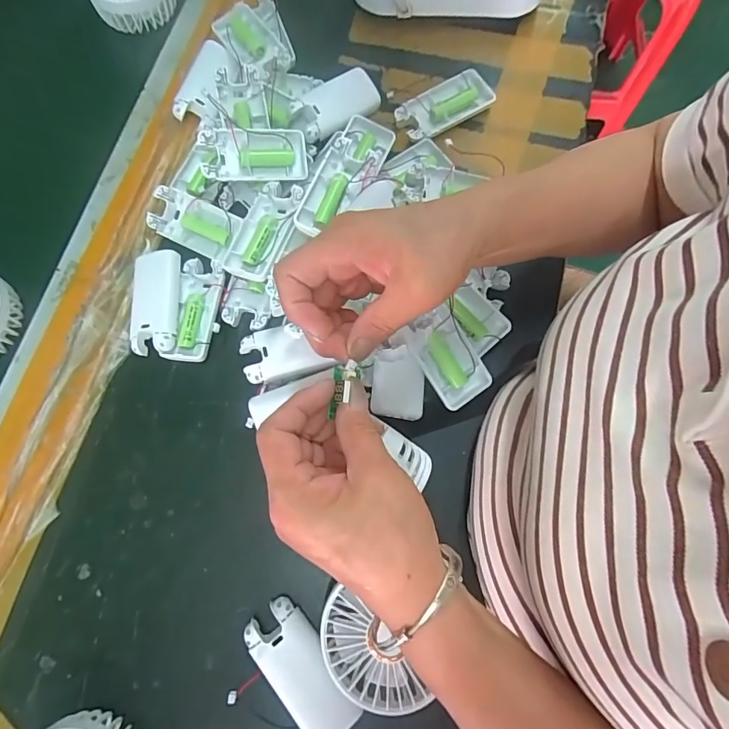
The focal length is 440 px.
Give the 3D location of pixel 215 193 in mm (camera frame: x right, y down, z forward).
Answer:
(-142, -162, 408)

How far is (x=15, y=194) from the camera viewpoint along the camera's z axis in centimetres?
87.7

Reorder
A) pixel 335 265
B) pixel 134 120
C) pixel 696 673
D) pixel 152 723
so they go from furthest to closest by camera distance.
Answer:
1. pixel 134 120
2. pixel 152 723
3. pixel 335 265
4. pixel 696 673

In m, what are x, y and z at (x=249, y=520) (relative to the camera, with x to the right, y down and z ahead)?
(-0.092, 0.124, 0.346)

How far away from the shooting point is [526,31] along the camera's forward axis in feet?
1.558

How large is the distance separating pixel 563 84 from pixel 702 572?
0.471 m

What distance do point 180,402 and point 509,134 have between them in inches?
15.91

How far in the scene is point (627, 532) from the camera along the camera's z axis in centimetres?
18.4

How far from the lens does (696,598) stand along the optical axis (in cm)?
15.9

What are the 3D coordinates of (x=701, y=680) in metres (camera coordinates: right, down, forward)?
(0.110, 0.104, 0.155)

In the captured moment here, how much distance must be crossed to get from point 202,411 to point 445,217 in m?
0.254

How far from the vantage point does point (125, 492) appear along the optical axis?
34.9 centimetres

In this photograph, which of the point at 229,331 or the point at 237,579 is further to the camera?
the point at 229,331

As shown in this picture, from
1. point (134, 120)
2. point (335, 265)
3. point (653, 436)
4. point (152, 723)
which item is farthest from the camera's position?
point (134, 120)

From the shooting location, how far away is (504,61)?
1.537ft

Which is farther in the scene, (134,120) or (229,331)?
(134,120)

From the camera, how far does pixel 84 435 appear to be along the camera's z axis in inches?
14.22

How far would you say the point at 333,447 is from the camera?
26.5cm

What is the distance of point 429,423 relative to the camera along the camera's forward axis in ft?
1.220

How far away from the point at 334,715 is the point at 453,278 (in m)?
0.299

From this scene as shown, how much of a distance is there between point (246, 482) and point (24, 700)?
0.220 meters

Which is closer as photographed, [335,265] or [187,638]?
[335,265]

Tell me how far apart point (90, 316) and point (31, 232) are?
82.1 centimetres
